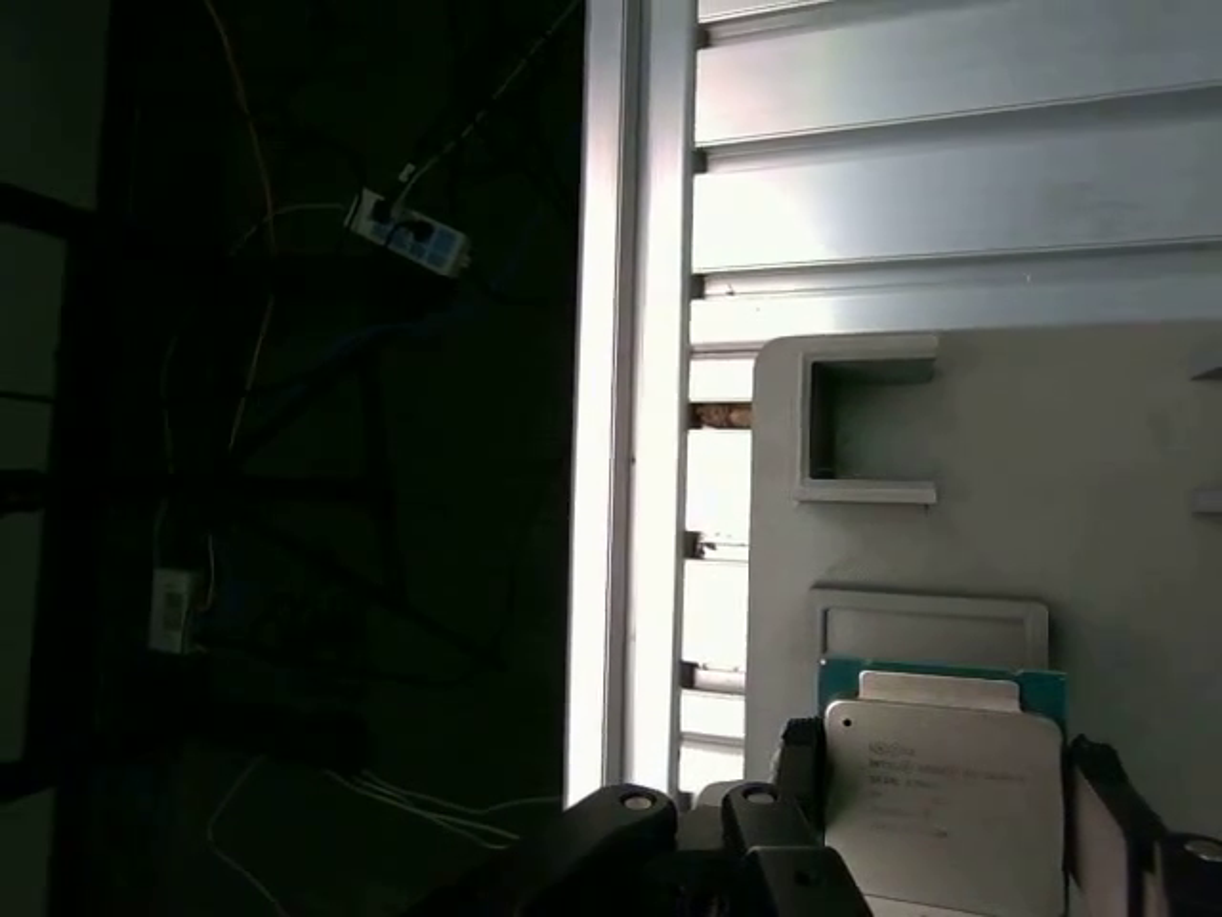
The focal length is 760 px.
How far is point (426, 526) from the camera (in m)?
1.120
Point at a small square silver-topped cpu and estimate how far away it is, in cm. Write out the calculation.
Pixel: (944, 801)
Edges: (829, 797), (1060, 797)
Size in the image = 1060 - 829 = 231 px
Real size ≈ 3.8 cm
Distance from the camera = focal length · real size / size in the image = 760 · 3.8 / 231 = 12.5 cm
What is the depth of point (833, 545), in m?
0.169
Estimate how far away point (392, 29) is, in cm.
115.4
